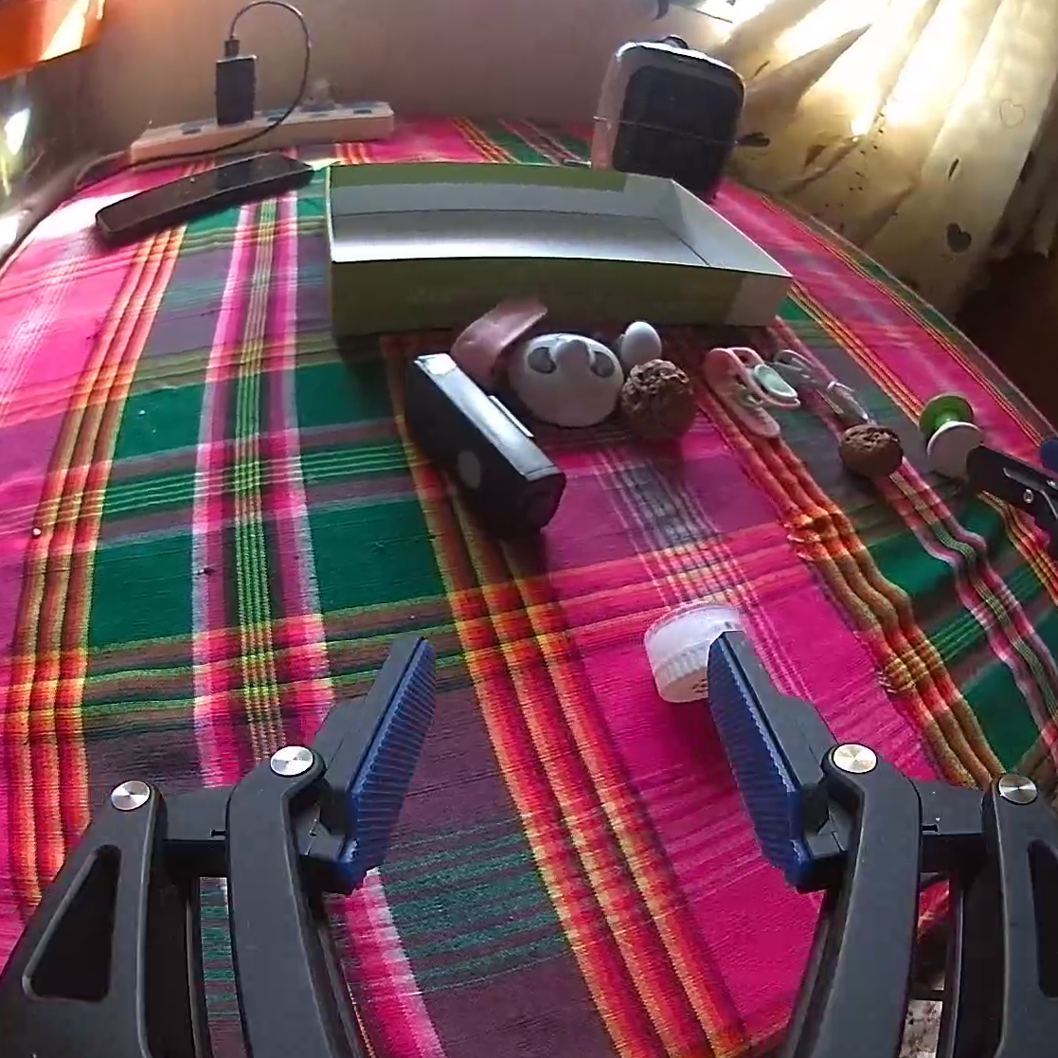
After rotating the image 360 degrees, is the white cap near <684, 650> on the right or left of the power strip near <261, 129>?
right
Stretching a string straight from the camera to each, which of the white cap near <684, 650> or the grey round toy near <567, 380> needs more string?
the grey round toy
If you widened the canvas to add room next to the grey round toy near <567, 380> on the side away from the black phone near <203, 196>, which edge would you extend, left or right?
right
With one ping from a sonar on the camera, would it pick up the echo off the grey round toy near <567, 380> after the one off the white cap near <684, 650>?
yes
Which way should the camera pan to bring the black phone near <203, 196> to the middle of the frame: right or left?
left
A point further along the ray from the grey round toy near <567, 380> past the power strip near <261, 129> lies on which side of the power strip near <261, 129>, left or right?
left
